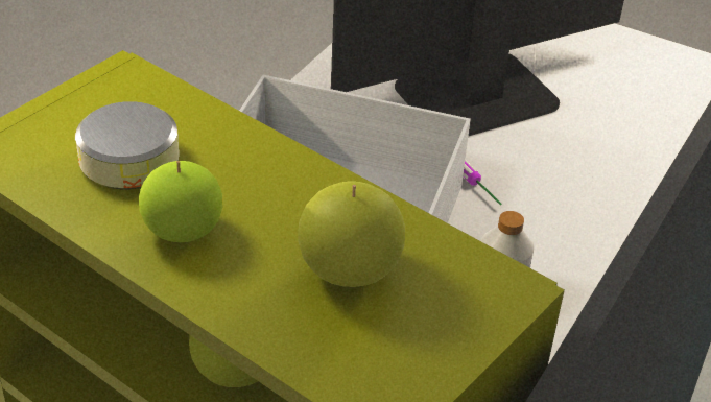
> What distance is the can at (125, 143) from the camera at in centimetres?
99.5 centimetres.
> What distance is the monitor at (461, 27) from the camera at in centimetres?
177.3 centimetres.
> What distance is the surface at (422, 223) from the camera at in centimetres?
98.7 centimetres.
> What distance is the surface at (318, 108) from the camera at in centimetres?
169.4 centimetres.
